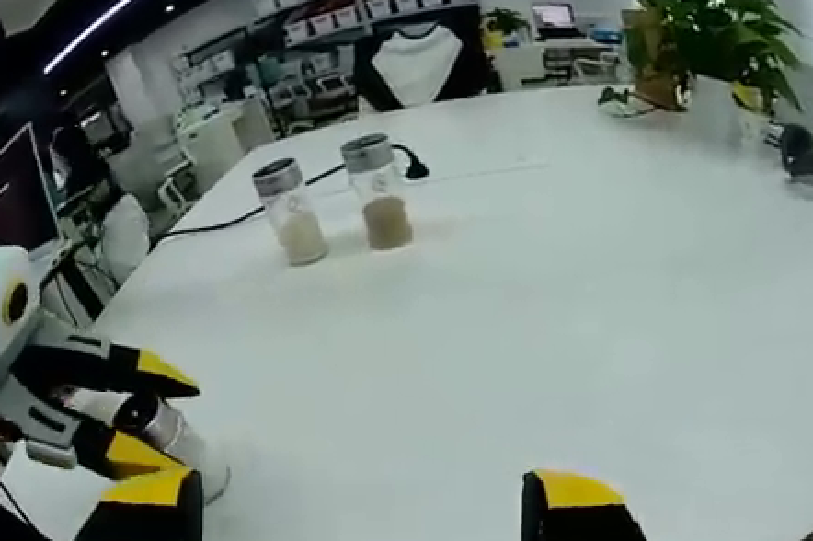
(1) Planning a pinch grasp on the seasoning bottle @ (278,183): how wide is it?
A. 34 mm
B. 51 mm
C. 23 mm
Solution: B.
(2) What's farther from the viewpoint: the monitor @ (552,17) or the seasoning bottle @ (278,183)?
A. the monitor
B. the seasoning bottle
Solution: A.
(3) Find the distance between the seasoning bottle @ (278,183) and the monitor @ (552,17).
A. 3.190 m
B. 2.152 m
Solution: A.
